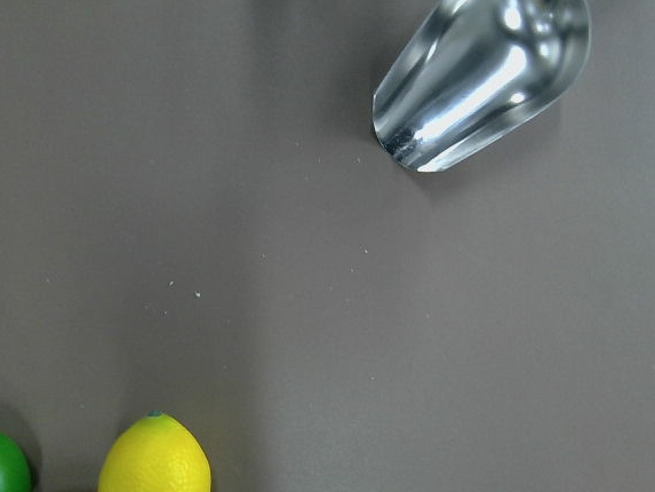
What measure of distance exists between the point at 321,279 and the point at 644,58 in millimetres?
279

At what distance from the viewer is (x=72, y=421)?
1.183 feet

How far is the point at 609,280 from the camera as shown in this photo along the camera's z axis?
36.9cm

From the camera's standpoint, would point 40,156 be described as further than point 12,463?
Yes

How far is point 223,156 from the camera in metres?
0.366

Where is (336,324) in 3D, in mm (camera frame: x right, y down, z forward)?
(6, 54, 365)

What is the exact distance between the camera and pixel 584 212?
1.214ft

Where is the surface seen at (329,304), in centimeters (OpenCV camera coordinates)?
(0.2, 4.1, 36.6)

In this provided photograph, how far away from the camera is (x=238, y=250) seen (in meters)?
0.365

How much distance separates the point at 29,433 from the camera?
14.16 inches

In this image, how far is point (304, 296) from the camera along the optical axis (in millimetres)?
365

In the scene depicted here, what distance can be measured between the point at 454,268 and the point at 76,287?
0.852 ft

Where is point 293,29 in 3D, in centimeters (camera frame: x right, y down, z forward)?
(-2.4, -15.0, 36.9)

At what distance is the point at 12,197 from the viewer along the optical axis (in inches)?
14.29

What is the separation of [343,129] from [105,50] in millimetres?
171

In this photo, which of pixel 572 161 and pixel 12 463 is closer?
pixel 12 463

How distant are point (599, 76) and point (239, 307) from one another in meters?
0.302

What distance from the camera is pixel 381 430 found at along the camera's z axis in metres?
0.365

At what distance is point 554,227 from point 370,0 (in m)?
0.205

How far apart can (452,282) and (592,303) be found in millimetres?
102
